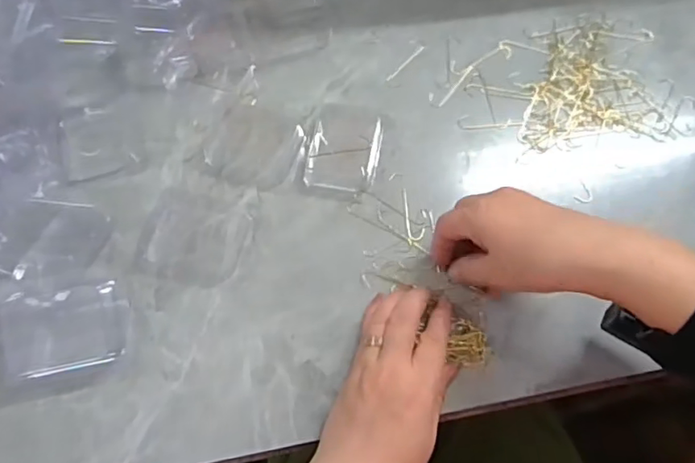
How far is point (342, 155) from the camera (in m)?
0.46
